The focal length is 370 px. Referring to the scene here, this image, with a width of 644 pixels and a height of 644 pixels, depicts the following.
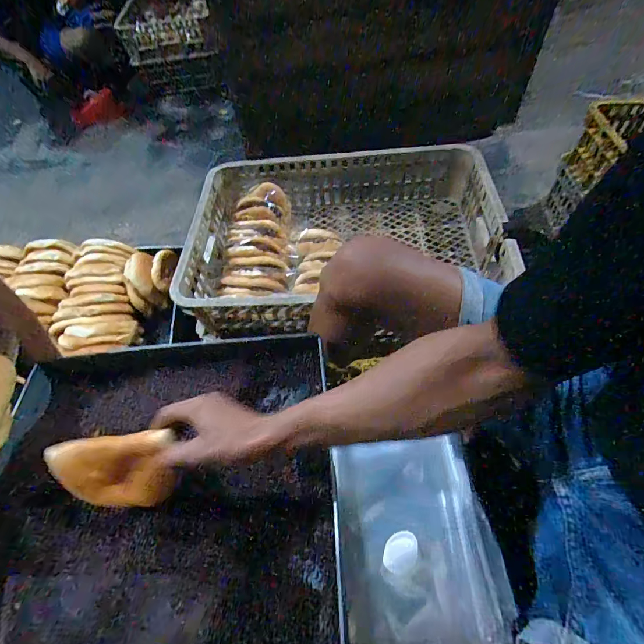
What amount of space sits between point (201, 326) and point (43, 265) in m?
0.54

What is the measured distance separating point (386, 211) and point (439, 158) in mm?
164

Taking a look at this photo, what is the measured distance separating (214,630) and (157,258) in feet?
2.68

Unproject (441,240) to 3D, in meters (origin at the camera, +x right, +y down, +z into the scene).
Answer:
(0.260, -0.178, 0.798)

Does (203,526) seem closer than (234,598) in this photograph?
No

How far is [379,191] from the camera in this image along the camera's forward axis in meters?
0.89

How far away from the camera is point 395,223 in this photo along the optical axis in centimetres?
87.9

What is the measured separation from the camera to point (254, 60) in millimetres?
590

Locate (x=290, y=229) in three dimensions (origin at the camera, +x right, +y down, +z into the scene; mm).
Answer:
(-74, -217, 855)

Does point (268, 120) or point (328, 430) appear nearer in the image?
point (328, 430)

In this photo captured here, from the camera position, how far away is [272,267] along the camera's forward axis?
75.2 centimetres

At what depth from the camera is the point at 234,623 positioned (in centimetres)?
36.1

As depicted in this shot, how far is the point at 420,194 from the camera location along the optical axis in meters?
0.87

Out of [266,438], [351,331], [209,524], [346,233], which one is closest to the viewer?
[266,438]

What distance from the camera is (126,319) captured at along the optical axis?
0.87 metres

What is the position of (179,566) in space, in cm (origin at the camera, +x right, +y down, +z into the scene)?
(-15.6, 26.8, 40.2)

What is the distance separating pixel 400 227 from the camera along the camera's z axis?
0.87 metres

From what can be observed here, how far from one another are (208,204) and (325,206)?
278 mm

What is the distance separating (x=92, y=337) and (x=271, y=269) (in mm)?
445

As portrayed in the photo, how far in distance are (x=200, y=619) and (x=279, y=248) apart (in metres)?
0.63

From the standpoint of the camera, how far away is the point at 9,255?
1016mm

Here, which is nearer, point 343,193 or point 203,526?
point 203,526

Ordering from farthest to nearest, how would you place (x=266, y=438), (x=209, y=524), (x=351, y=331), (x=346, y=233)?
(x=346, y=233)
(x=351, y=331)
(x=209, y=524)
(x=266, y=438)
